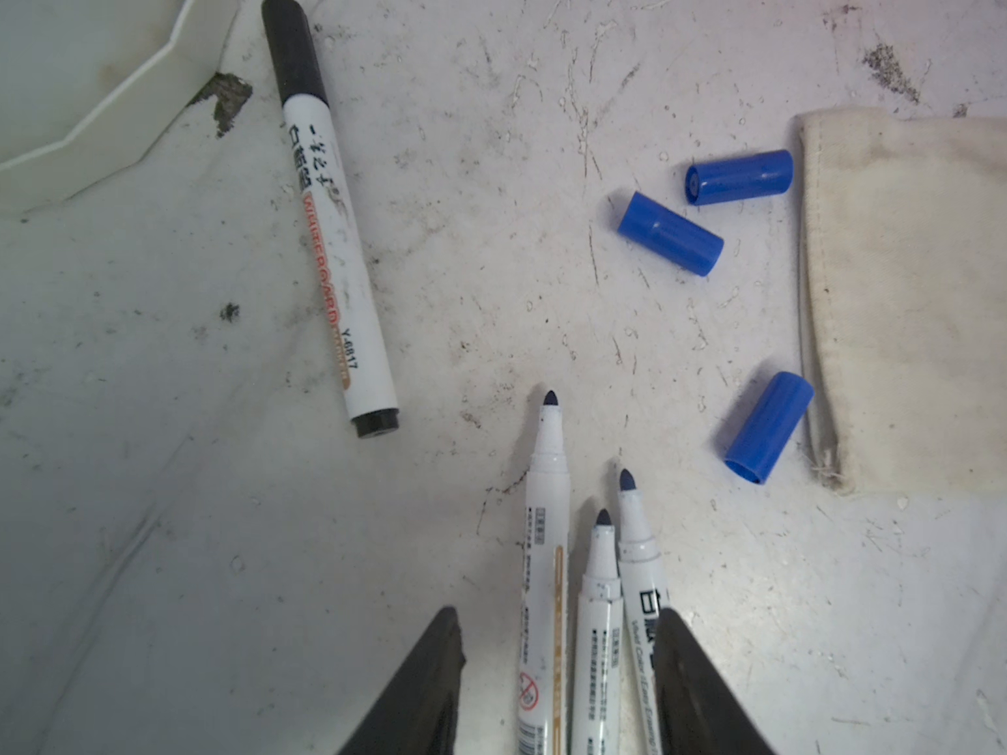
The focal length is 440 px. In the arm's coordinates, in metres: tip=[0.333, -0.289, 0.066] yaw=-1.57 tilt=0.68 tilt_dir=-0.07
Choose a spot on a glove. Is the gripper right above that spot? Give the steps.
Glove: pixel (998, 298)
Spot straight below the gripper: (551, 601)
Offset right in the image ≈ 0.161 m
Offset up in the image ≈ 0.091 m
Image right, in the arm's axes = (cos(yaw), sin(yaw)) = (cos(-1.57), sin(-1.57)) = (0.001, -1.000)
Image up, in the arm's axes = (-sin(yaw), cos(yaw)) = (1.000, 0.001)
Move = offset right × image right + offset up × image up = 0.161 × (0.001, -1.000) + 0.091 × (1.000, 0.001) = (0.091, -0.161) m
Target = tip + move = (0.333, -0.289) + (0.091, -0.161) = (0.424, -0.450) m
Length of the move = √(0.091² + (-0.161)²) = 0.185 m
Lined up (within 0.02 m)? 0.185 ≥ 0.02, so no
